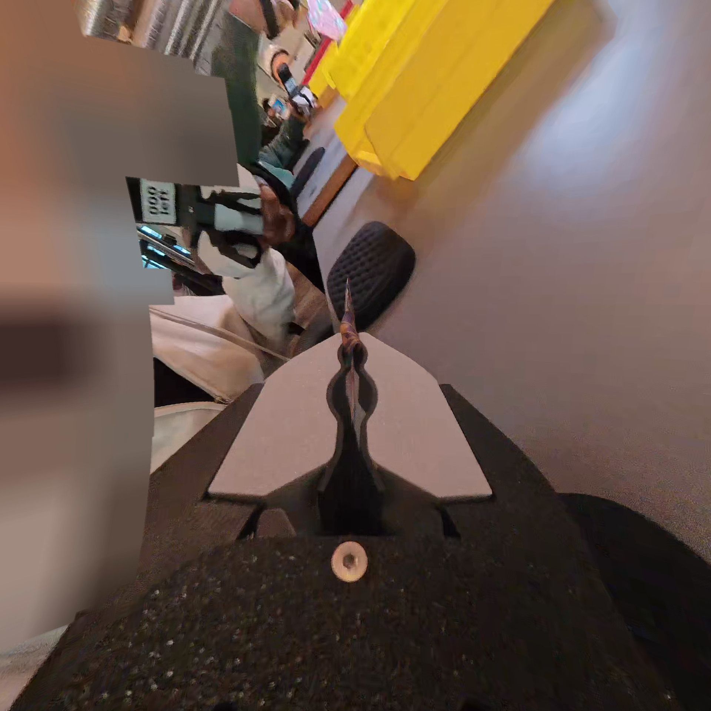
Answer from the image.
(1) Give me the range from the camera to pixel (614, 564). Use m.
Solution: Approximately 0.115m.
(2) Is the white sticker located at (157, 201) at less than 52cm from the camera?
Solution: Yes.
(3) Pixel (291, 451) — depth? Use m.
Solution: Approximately 0.074m.
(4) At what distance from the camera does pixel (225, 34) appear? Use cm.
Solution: Approximately 68.2cm.
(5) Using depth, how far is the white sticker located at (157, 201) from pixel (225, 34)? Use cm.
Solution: Approximately 71.7cm.
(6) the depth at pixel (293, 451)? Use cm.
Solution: Approximately 7.4cm.
